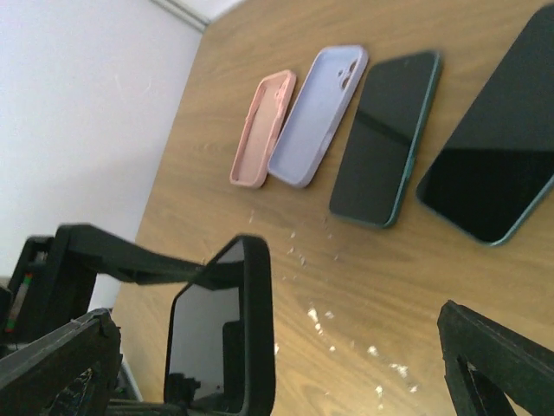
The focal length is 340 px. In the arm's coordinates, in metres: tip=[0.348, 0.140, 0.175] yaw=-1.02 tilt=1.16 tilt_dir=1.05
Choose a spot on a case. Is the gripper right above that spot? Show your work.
Case: at (338, 68)
Spot straight below the gripper: (492, 352)
Error right in the image ≈ -0.069 m
Error up in the image ≈ 0.283 m
Image right, in the arm's axes = (cos(yaw), sin(yaw)) = (cos(-1.02), sin(-1.02)) = (0.523, -0.852)
Image up, in the arm's axes = (-sin(yaw), cos(yaw)) = (0.852, 0.523)
Move = error right × image right + error up × image up = -0.069 × (0.523, -0.852) + 0.283 × (0.852, 0.523) = (0.205, 0.207) m
Goal = tip + move = (0.348, 0.140) + (0.205, 0.207) = (0.553, 0.347) m
Length of the move = √(0.205² + 0.207²) = 0.291 m
Lined up (within 0.02 m)? 0.291 ≥ 0.02, so no
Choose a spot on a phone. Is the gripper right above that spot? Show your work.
Phone: at (399, 88)
Spot straight below the gripper: (492, 352)
Error right in the image ≈ -0.009 m
Error up in the image ≈ 0.203 m
Image right, in the arm's axes = (cos(yaw), sin(yaw)) = (cos(-1.02), sin(-1.02)) = (0.523, -0.852)
Image up, in the arm's axes = (-sin(yaw), cos(yaw)) = (0.852, 0.523)
Move = error right × image right + error up × image up = -0.009 × (0.523, -0.852) + 0.203 × (0.852, 0.523) = (0.168, 0.114) m
Goal = tip + move = (0.348, 0.140) + (0.168, 0.114) = (0.516, 0.254) m
Length of the move = √(0.168² + 0.114²) = 0.203 m
Lined up (within 0.02 m)? 0.203 ≥ 0.02, so no
